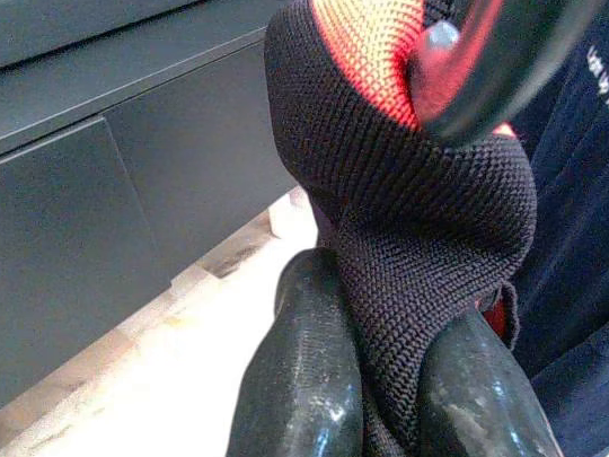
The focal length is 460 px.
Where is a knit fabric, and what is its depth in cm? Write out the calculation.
Position in the image: (432, 221)
Endpoints: (335, 249), (535, 206)
Apparent size = √((535 - 335)² + (249 - 206)²) = 205 px
Actual size ≈ 3.0 cm
Distance = focal length · actual size / apparent size = 460 · 3.0 / 205 = 6.7 cm
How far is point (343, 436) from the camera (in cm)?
5.4
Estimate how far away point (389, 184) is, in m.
0.06
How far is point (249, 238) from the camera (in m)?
1.14
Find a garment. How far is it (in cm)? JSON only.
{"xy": [602, 281], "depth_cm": 29.0}
